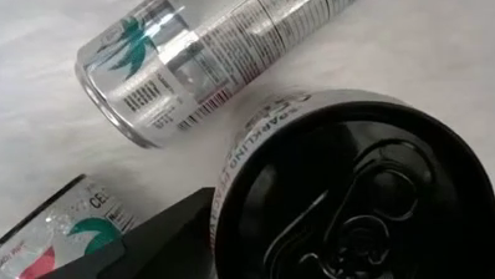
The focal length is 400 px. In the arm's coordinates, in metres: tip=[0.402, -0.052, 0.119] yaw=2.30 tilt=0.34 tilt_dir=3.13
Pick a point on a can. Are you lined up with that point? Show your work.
Can: at (204, 35)
Spot straight below the gripper: (324, 203)
Error right in the picture ≈ -0.029 m
Error up in the picture ≈ 0.054 m
Picture right, in the arm's axes = (cos(yaw), sin(yaw)) = (cos(2.30), sin(2.30)) = (-0.666, 0.746)
Picture up, in the arm's axes = (-sin(yaw), cos(yaw)) = (-0.746, -0.666)
Move = error right * picture right + error up * picture up = -0.029 * (-0.666, 0.746) + 0.054 * (-0.746, -0.666) = (-0.021, -0.058) m
Target = tip + move = (0.402, -0.052) + (-0.021, -0.058) = (0.381, -0.110) m
Length of the move = sqrt((-0.021)^2 + (-0.058)^2) = 0.062 m
Lined up (within 0.02 m)? 0.062 >= 0.02, so no
